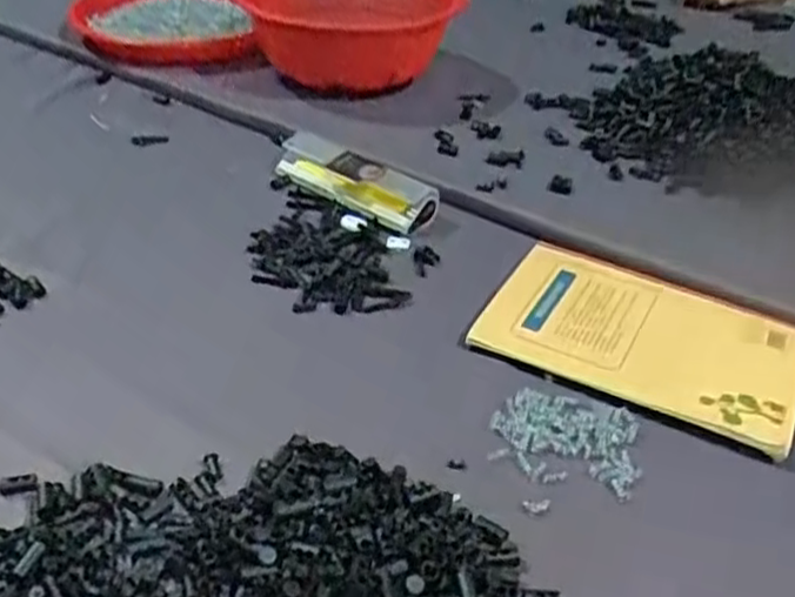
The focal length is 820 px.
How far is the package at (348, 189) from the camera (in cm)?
70.8
